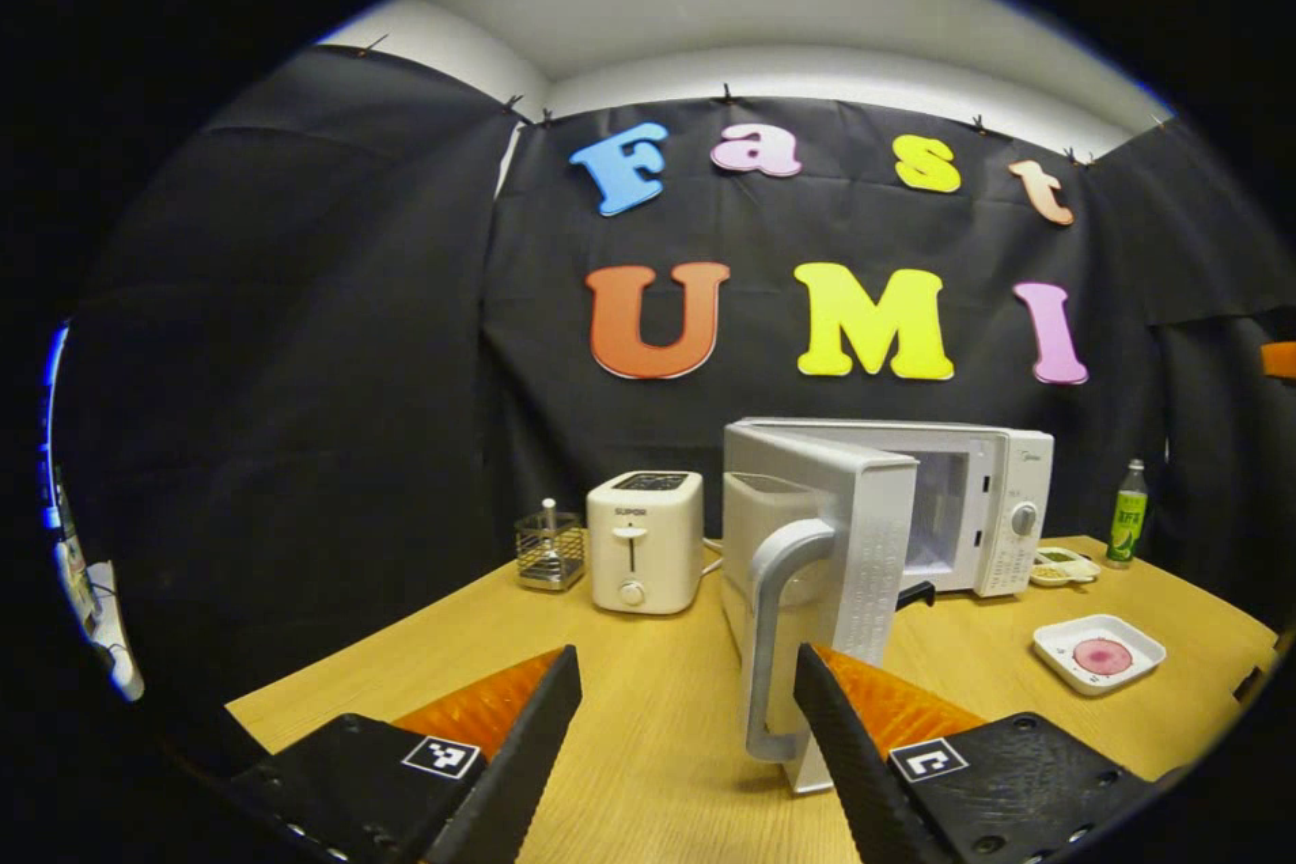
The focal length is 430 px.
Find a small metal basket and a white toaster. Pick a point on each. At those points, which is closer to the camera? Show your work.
Small metal basket: at (549, 531), depth ≈ 50.7 cm
White toaster: at (645, 504), depth ≈ 45.0 cm
Comparison: 45.0 < 50.7
Closer: white toaster
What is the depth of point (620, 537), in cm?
44.0
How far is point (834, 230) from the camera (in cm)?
79.2
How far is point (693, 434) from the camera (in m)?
0.849
